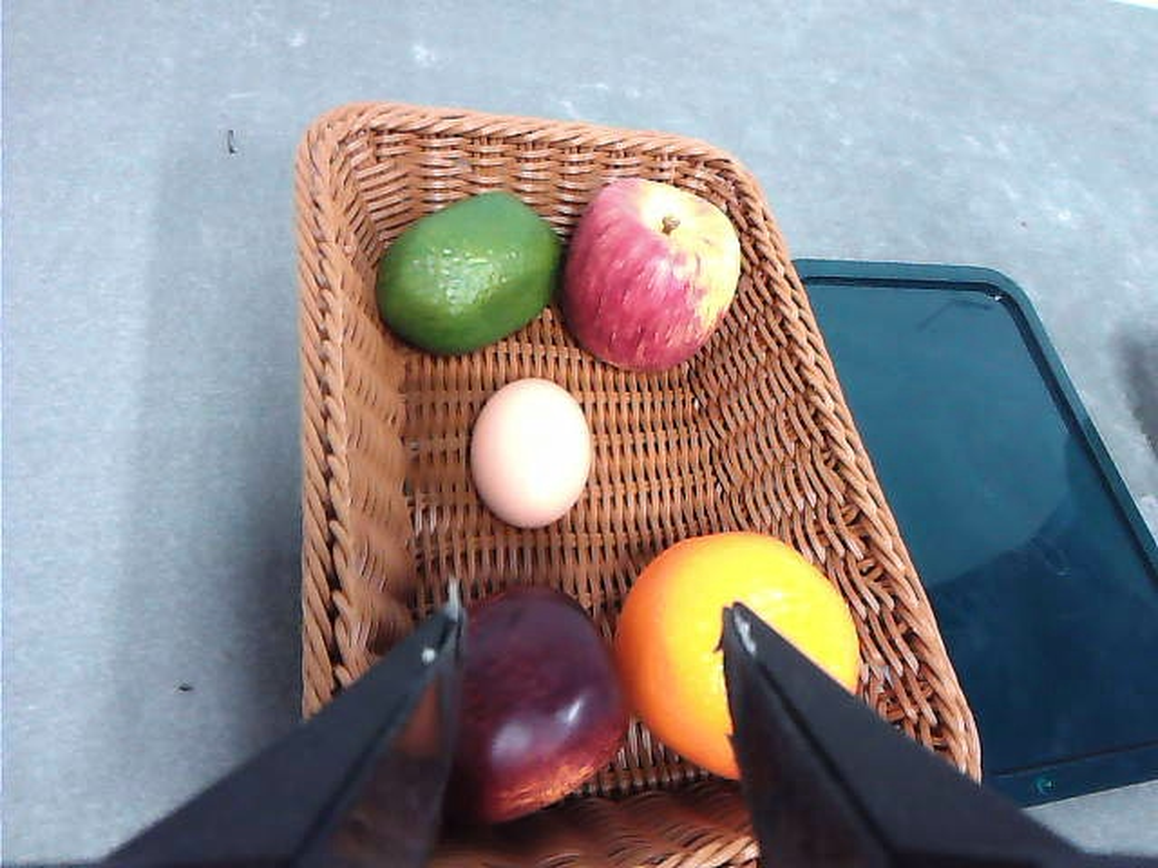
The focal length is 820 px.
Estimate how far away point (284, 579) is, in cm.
28.9
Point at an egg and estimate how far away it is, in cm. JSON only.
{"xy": [529, 454], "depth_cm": 28.7}
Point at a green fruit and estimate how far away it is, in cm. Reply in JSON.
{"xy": [467, 272], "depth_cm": 30.2}
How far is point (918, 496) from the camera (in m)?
0.383
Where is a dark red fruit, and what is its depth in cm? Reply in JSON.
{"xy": [534, 695], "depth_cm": 22.1}
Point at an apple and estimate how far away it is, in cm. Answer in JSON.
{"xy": [650, 272], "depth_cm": 30.9}
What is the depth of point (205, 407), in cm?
31.4
